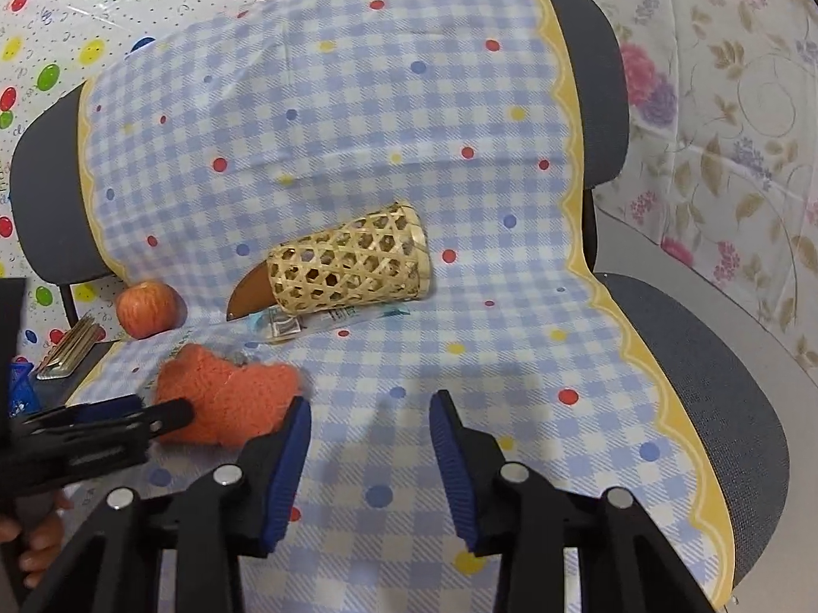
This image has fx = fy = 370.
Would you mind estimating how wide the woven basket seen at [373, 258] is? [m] 0.071 m
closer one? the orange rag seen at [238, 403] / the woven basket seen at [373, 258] the orange rag
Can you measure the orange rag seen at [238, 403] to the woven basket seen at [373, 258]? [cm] 15.8 cm
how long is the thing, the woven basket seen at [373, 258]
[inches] 5.3 in
